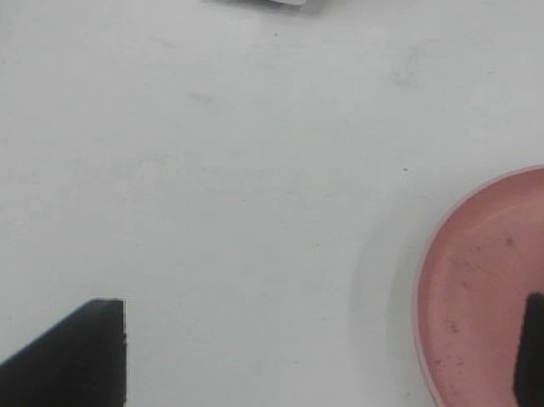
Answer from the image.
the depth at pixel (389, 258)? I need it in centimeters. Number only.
39.5
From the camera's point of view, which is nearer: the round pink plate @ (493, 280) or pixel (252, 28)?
round pink plate @ (493, 280)
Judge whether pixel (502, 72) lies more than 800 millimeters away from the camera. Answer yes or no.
no
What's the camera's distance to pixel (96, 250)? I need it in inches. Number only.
16.1
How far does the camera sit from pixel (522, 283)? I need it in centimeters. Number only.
37.4
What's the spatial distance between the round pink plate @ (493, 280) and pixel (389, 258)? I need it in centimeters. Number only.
6.2
